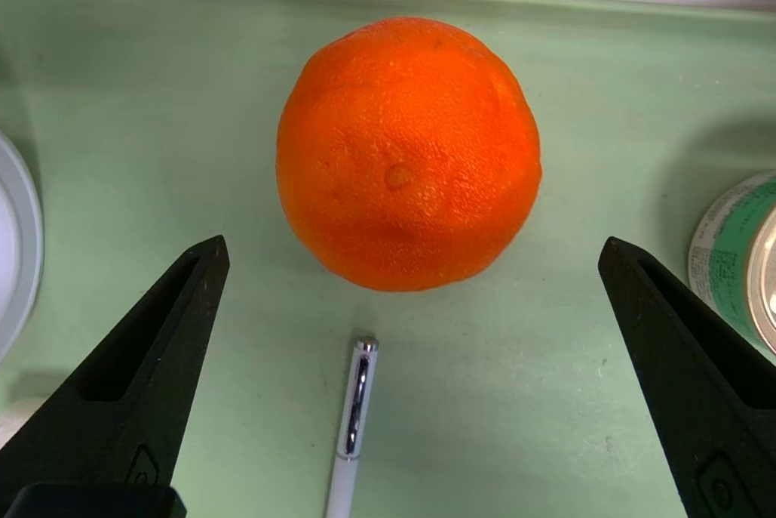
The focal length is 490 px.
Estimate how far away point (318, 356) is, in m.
0.20
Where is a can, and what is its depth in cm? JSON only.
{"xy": [769, 248], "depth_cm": 14.1}
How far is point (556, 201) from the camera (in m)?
0.19
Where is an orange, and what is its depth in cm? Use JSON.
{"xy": [407, 146], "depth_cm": 10.5}
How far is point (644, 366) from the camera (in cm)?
10.8
